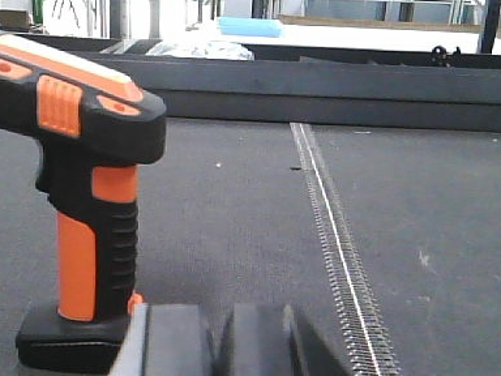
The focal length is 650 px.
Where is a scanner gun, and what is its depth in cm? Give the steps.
Position in the image: (81, 200)
Edge pixels: (65, 52), (65, 370)
Size in pixels = 370 − 52 = 318 px
Physical size ≈ 17.8 cm
Depth = focal length × physical size / size in pixels = 650 × 17.8 / 318 = 36.4 cm
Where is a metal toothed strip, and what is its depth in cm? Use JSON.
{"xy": [346, 263], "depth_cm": 51.8}
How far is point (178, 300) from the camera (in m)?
0.454
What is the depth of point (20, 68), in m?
0.315
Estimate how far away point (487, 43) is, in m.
2.006
